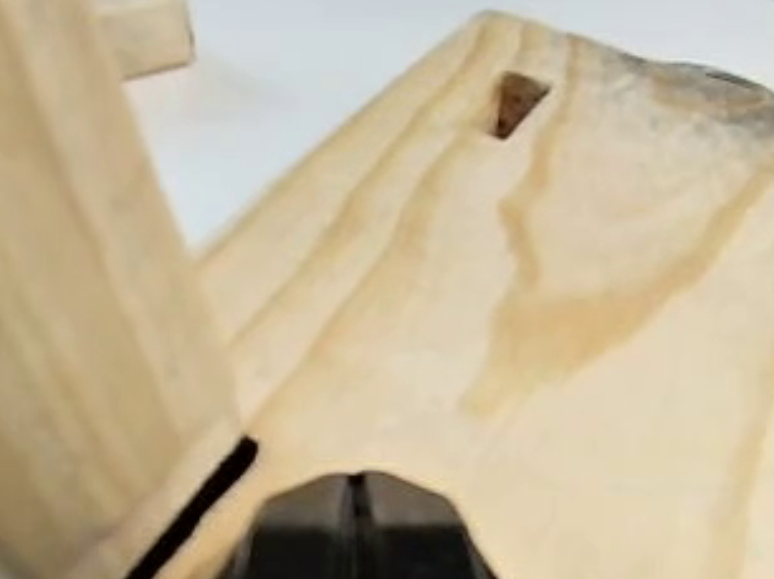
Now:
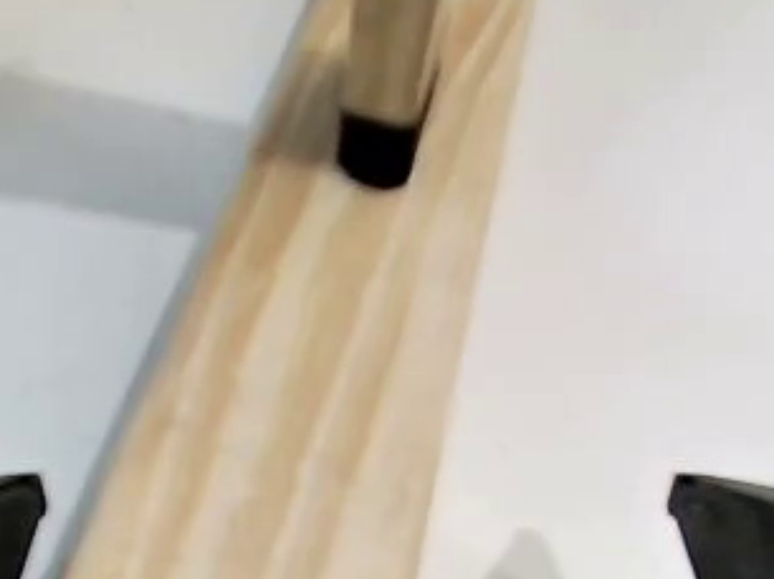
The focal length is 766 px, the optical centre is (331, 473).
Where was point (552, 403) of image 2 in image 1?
out of view
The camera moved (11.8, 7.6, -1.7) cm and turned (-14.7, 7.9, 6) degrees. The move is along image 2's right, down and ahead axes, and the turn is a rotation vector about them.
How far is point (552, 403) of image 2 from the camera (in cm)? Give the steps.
In image 1: out of view, so can't triangulate
Estimated depth ≈ 13.1 cm
